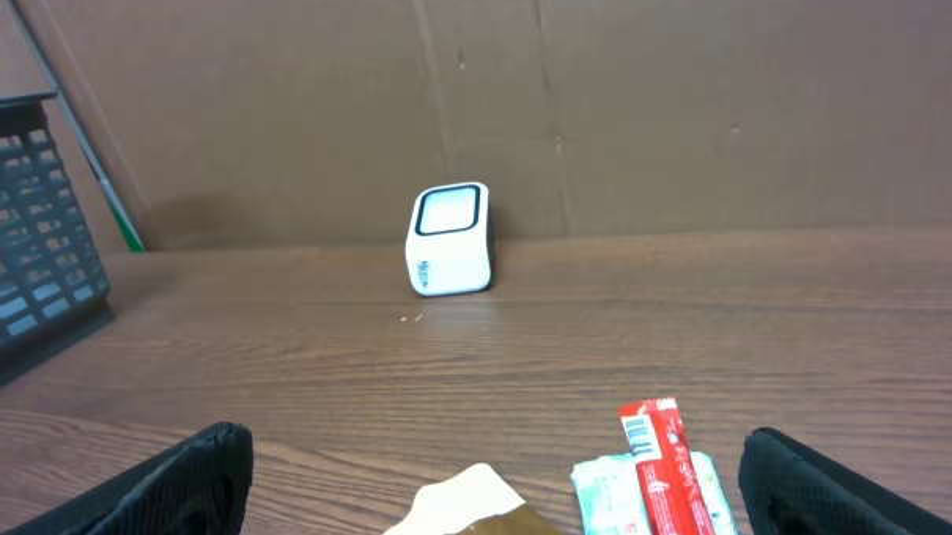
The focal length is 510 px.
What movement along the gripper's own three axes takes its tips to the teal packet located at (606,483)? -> Right: 2.2 inches / down: 5.6 inches / forward: 4.8 inches.
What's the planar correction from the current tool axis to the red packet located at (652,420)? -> Right: 3.3 inches / down: 4.9 inches.
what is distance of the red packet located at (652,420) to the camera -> ~11.1 inches.
